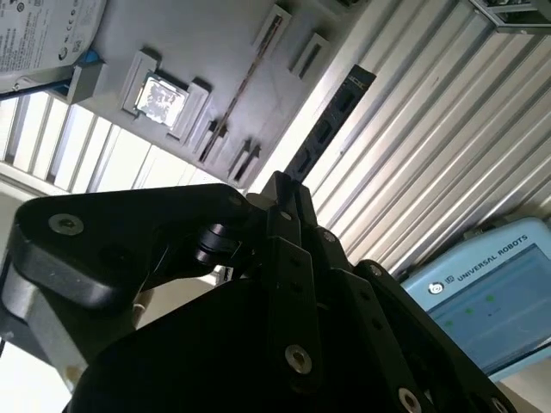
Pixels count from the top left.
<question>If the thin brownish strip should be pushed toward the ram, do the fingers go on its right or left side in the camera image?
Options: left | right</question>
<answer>left</answer>
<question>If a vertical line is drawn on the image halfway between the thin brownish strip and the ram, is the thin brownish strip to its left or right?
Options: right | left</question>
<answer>left</answer>
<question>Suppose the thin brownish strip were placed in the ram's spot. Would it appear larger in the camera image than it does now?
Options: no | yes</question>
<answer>yes</answer>
